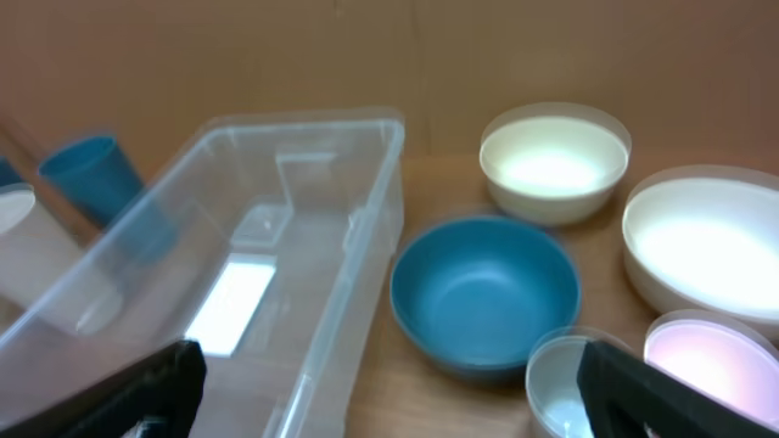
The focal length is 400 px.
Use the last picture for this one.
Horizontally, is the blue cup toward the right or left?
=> Left
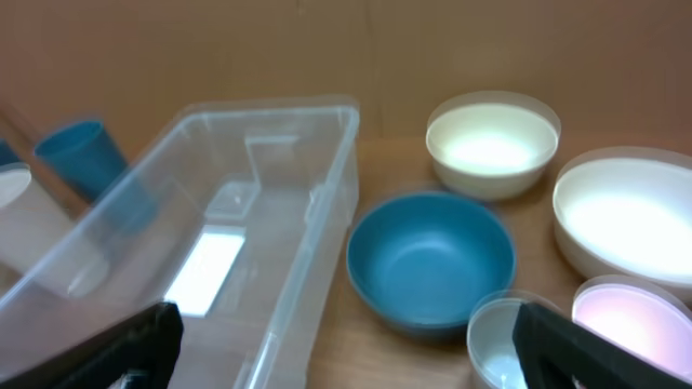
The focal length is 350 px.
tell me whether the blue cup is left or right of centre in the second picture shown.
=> Left
